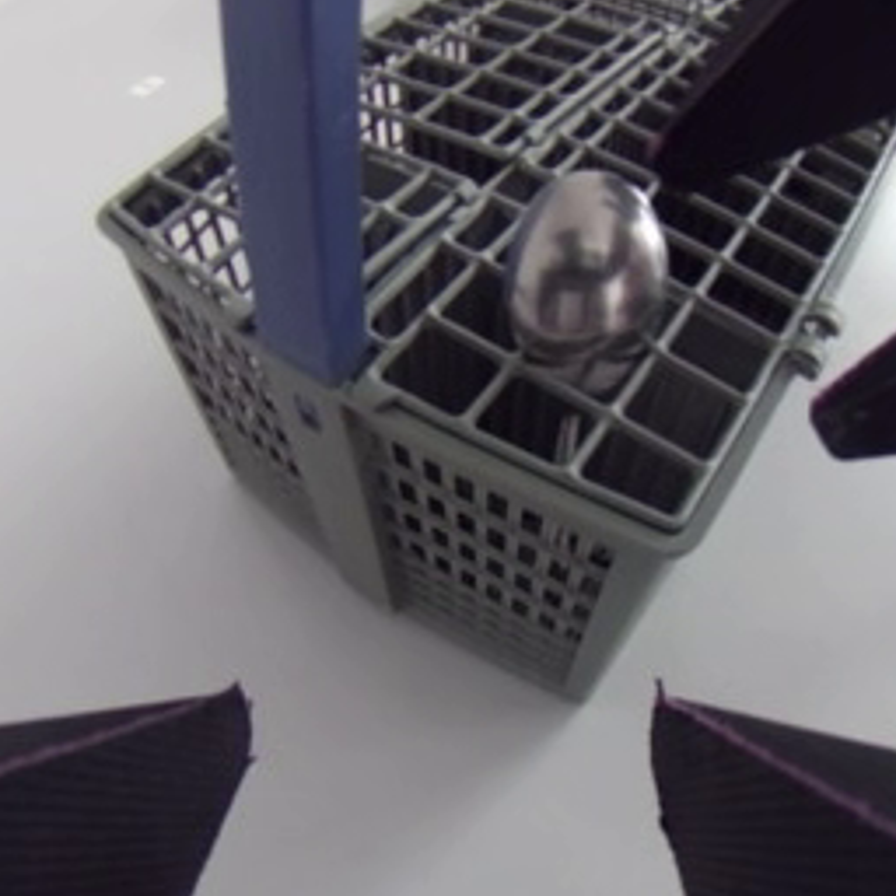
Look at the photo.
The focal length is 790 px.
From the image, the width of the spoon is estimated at 0.025 meters.
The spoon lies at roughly 0.120 meters from the camera.
